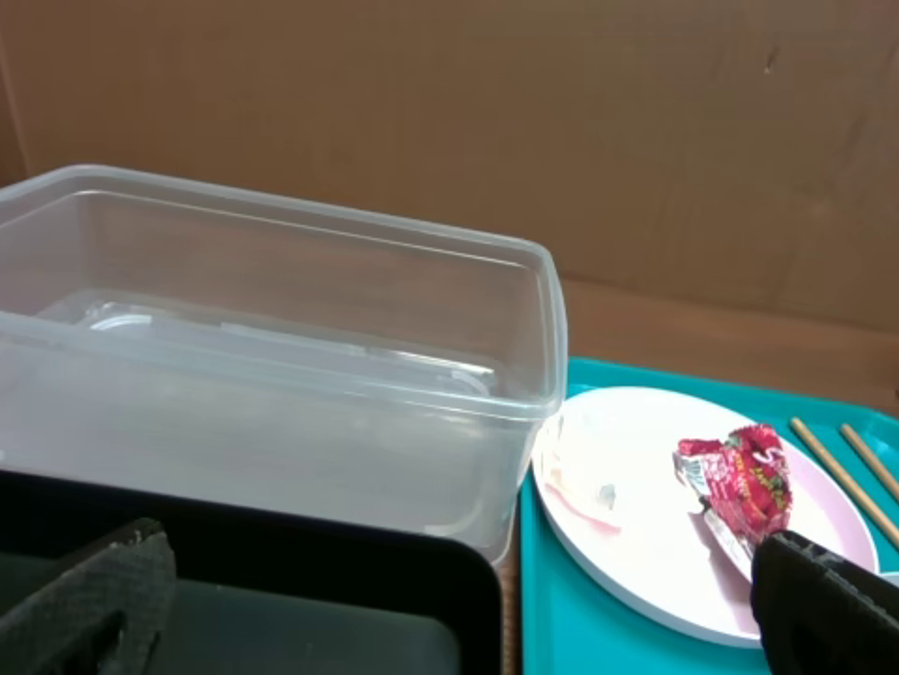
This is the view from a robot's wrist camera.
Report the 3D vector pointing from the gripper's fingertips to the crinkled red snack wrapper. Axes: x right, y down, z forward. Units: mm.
(152, 39, 246)
